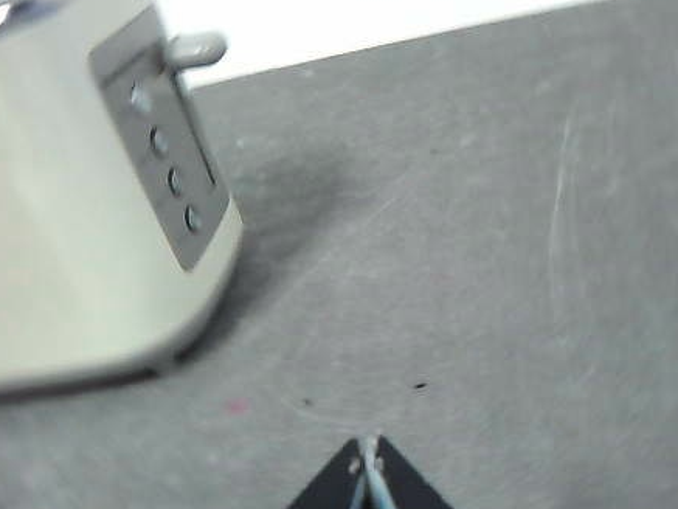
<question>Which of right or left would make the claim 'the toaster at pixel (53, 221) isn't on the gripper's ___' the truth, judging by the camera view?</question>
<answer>right</answer>
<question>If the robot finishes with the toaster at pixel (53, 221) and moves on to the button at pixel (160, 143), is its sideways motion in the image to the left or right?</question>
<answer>right</answer>
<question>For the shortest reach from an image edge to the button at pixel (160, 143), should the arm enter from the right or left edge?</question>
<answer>left</answer>
